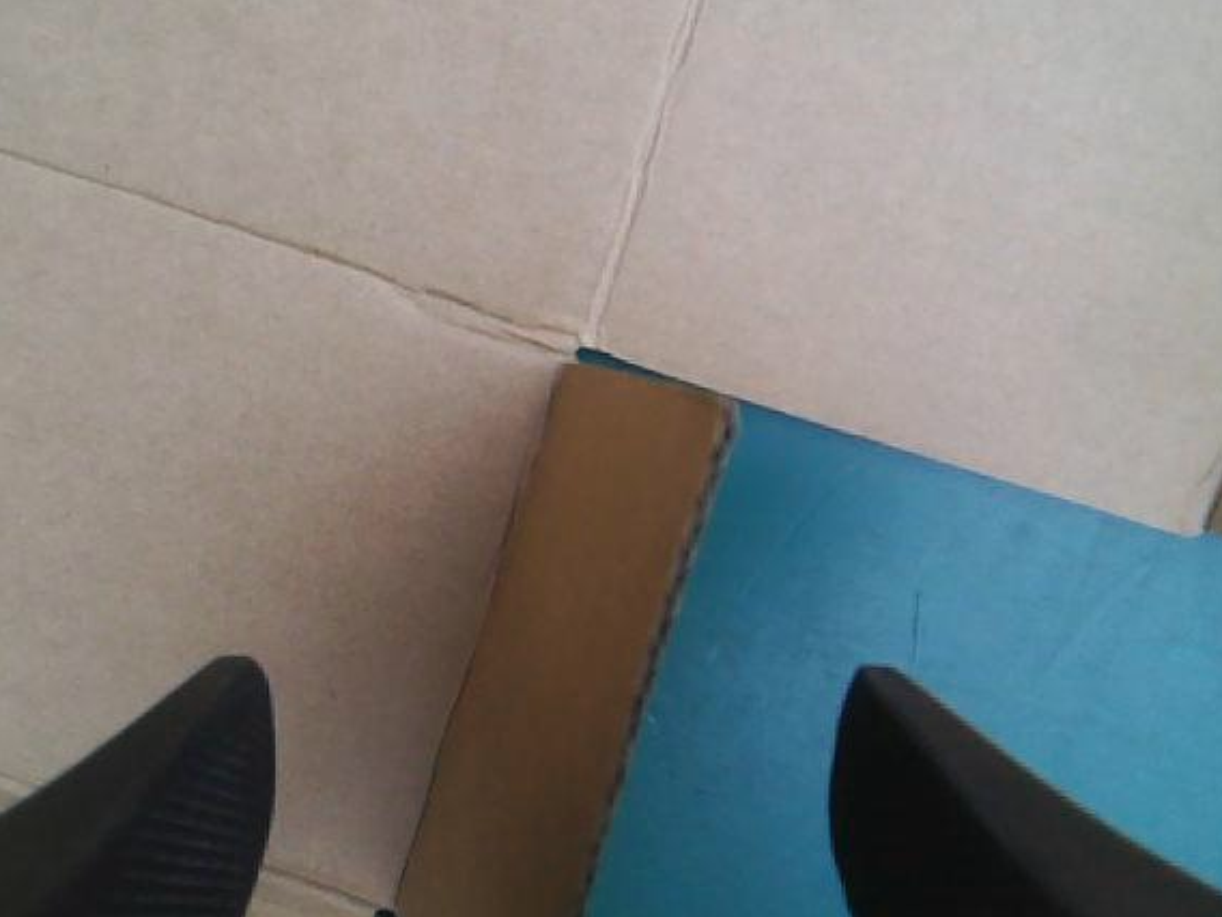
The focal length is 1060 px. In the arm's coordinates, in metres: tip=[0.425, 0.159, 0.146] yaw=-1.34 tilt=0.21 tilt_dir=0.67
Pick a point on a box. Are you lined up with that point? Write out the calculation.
Box: pixel (181, 422)
Where the gripper would land: (581, 591)
Error right in the image ≈ -0.068 m
Error up in the image ≈ 0.027 m
Image right, in the arm's axes = (cos(yaw), sin(yaw)) = (cos(-1.34), sin(-1.34)) = (0.229, -0.973)
Image up, in the arm's axes = (-sin(yaw), cos(yaw)) = (0.973, 0.229)
Move = error right * image right + error up * image up = -0.068 * (0.229, -0.973) + 0.027 * (0.973, 0.229) = (0.011, 0.072) m
New position = tip + move = (0.425, 0.159) + (0.011, 0.072) = (0.436, 0.231) m
Distance to move = sqrt(0.011^2 + 0.072^2) = 0.073 m
Lined up (within 0.02 m)? 0.073 >= 0.02, so no
